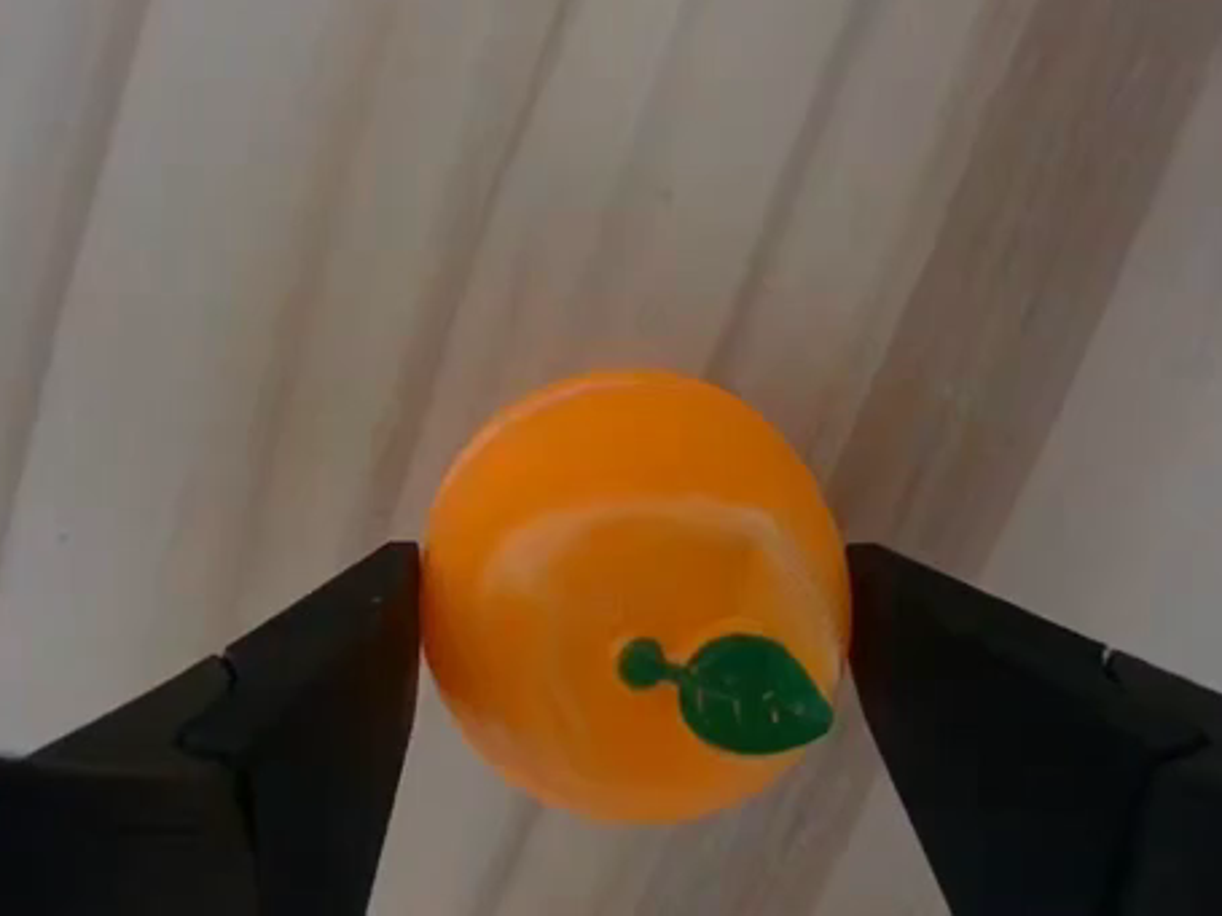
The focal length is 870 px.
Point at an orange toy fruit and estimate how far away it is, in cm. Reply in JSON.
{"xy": [627, 594], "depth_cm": 8.3}
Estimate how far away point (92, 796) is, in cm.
4.2
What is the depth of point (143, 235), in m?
0.121
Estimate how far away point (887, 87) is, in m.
0.118
